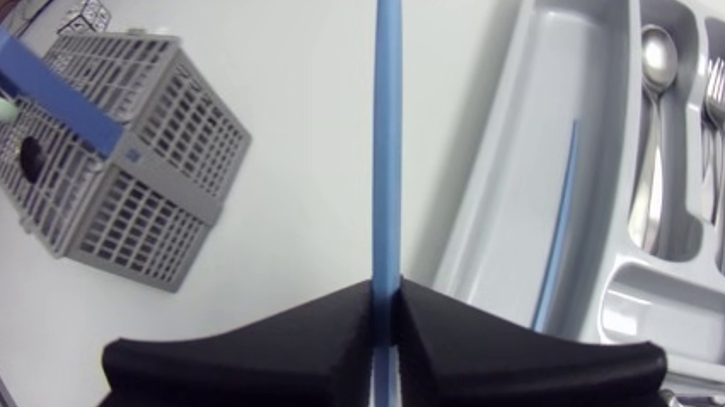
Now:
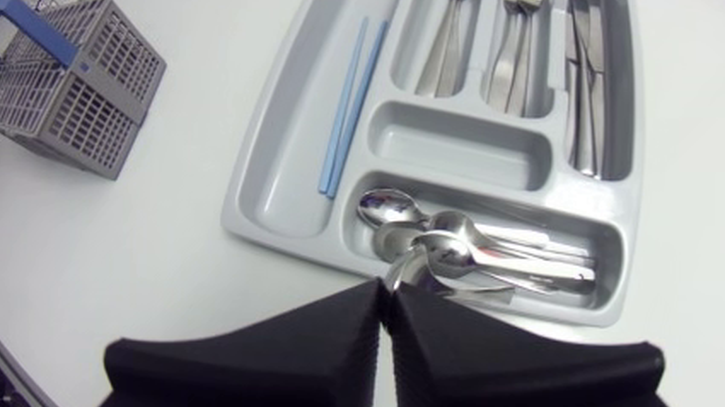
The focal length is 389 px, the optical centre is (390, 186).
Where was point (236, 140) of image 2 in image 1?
hidden
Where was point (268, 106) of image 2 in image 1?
[464, 251]
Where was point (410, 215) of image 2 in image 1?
hidden
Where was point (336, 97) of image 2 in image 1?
[529, 227]
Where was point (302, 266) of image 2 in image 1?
out of view
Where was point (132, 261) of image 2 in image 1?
out of view
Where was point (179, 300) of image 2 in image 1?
out of view
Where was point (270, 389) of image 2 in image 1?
on the gripper
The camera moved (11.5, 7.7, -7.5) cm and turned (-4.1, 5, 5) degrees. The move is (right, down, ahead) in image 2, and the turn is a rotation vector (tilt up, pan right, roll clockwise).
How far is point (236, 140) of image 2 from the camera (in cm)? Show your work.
Same point in image 1: hidden, so can't triangulate
Depth ≈ 32.1 cm
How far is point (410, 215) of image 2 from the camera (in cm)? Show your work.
Same point in image 1: hidden, so can't triangulate
Depth ≈ 26.7 cm
